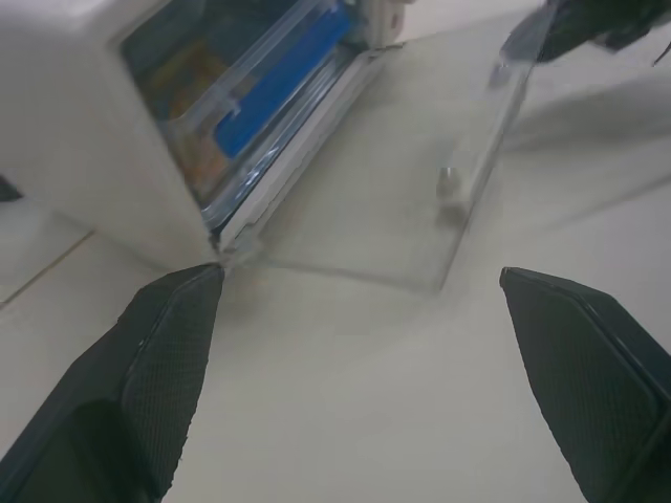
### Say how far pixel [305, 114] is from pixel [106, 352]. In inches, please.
From pixel [305, 114] to pixel [106, 352] it is 11.5 in.

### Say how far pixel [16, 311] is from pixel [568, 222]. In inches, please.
From pixel [16, 311] to pixel [568, 222] it is 16.6 in.

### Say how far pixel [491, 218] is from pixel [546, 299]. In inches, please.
From pixel [491, 218] to pixel [546, 299] it is 8.8 in.

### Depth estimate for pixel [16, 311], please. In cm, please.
The range from the camera to pixel [16, 311] is 32.3 cm.

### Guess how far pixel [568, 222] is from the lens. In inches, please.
From the lens, pixel [568, 222] is about 11.2 in away.

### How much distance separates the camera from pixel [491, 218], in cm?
Looking through the camera, pixel [491, 218] is about 29.2 cm away.

